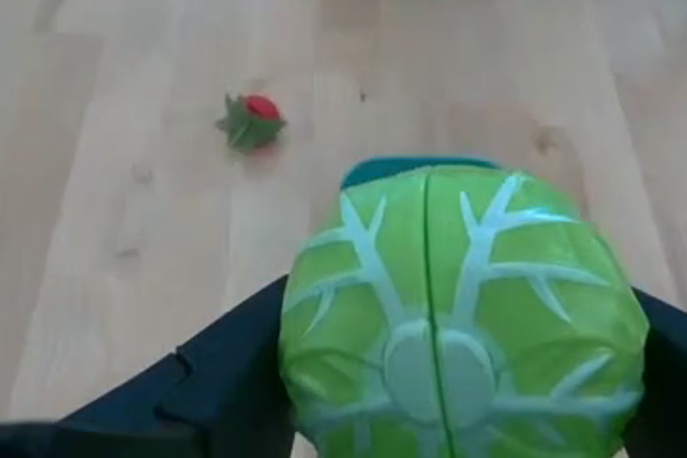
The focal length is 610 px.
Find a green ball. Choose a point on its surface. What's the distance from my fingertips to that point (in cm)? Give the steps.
Where the fingertips would meet: at (461, 311), depth ≈ 11.0 cm
Green ball: at (455, 338), depth ≈ 7.5 cm
Ahead = object depth − fingertip depth = 7.5 − 11.0 = -3.5 cm
Right of the fingertips ≈ -0.4 cm
Down from the fingertips ≈ -0.3 cm
Straight-line distance = √(ahead² + right² + down²) = √((-3.5)² + (-0.4)² + (-0.3)²) = 3.5 cm
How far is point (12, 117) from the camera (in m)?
0.365
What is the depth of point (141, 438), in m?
0.047
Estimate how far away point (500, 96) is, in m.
0.449
